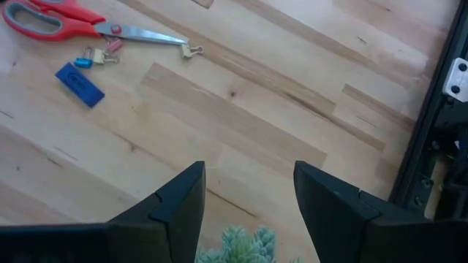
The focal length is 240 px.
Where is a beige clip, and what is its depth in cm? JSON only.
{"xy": [189, 51], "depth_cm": 26.2}
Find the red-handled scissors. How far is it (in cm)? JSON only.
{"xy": [77, 21], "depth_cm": 25.2}
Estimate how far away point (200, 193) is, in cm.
9.0
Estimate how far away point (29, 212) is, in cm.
22.6
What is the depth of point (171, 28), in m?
0.267
